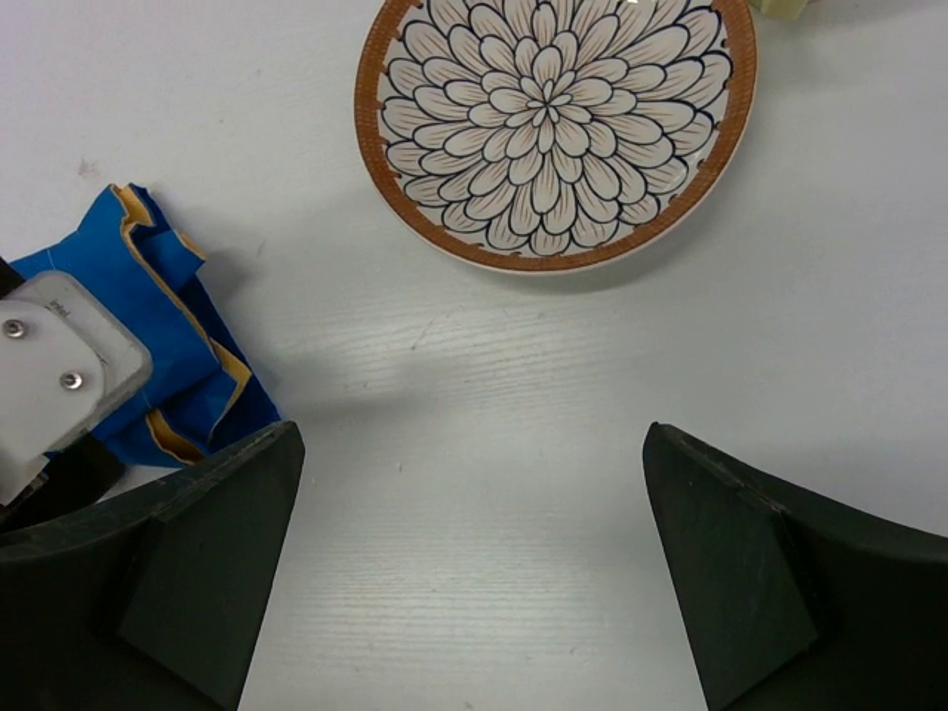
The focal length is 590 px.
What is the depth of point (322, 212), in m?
0.352
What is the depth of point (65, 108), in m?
0.404
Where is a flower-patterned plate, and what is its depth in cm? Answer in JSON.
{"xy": [541, 134], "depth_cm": 32.1}
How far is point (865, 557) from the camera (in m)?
0.063
